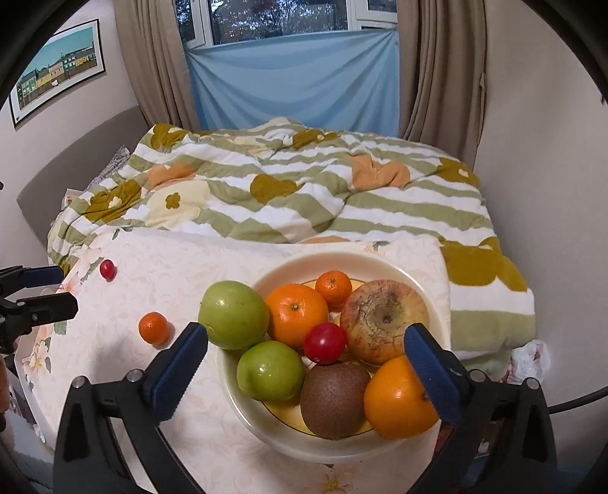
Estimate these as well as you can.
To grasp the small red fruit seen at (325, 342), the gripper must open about 2.9 centimeters.
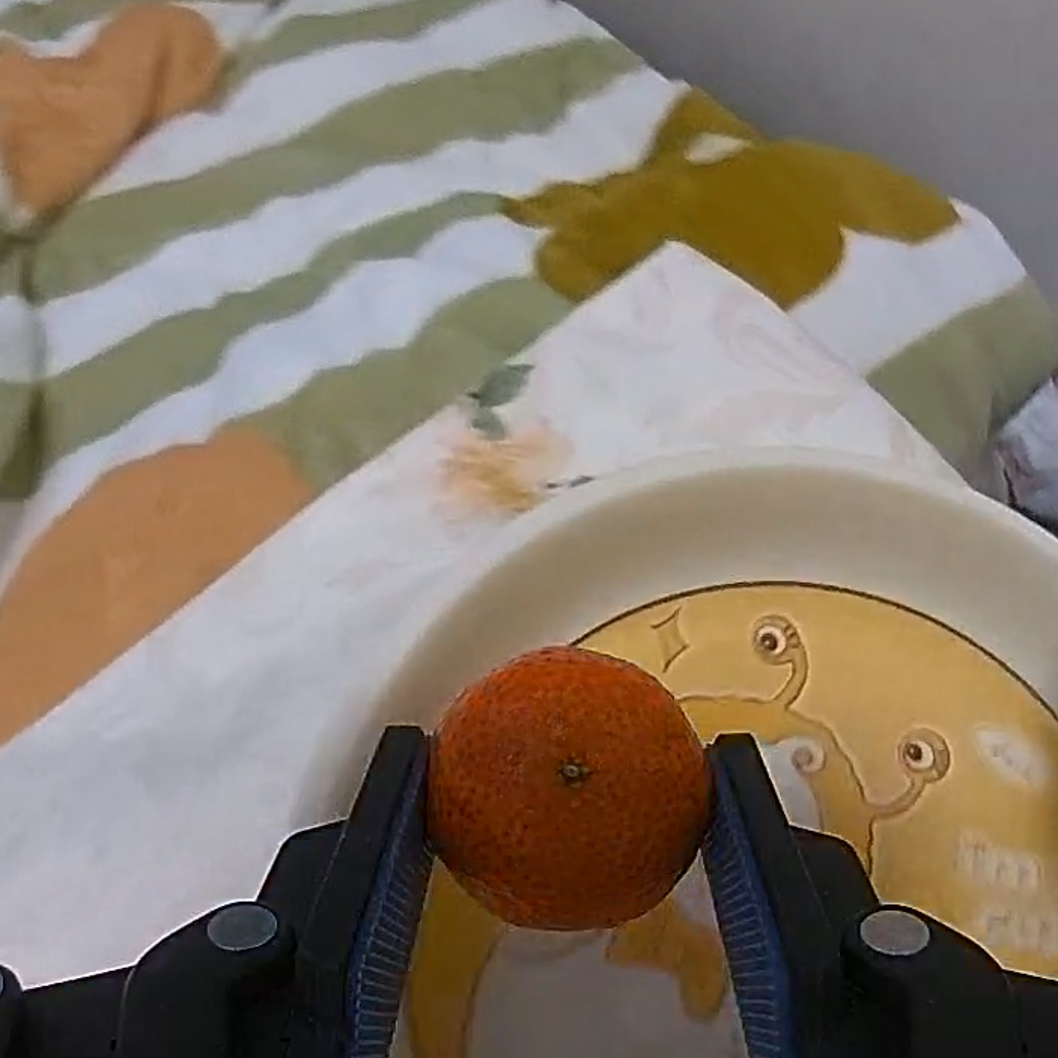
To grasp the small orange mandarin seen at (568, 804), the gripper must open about 3.3 centimeters.
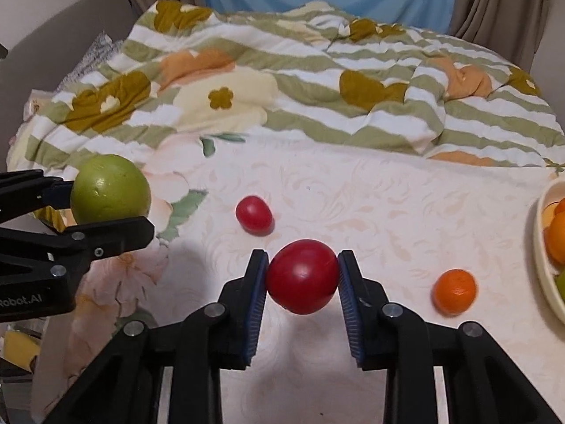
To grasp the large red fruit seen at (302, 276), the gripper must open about 2.9 centimeters.
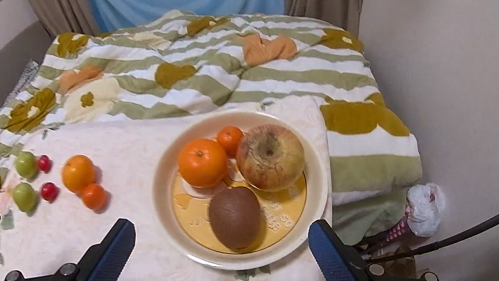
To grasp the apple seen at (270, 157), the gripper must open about 7.0 centimeters.
